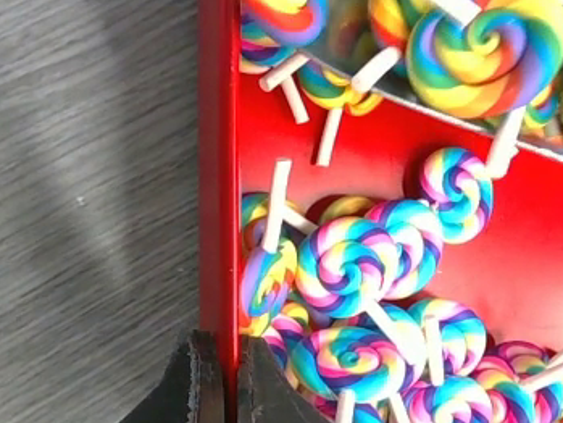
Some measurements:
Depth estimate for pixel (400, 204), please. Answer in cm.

approximately 17.0cm

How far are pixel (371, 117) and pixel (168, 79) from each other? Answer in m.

approximately 0.058m

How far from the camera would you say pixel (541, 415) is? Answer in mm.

approximately 178mm

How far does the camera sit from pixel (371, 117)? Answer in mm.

approximately 178mm

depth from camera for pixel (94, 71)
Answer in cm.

approximately 17.4cm

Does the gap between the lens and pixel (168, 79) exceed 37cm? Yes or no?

no

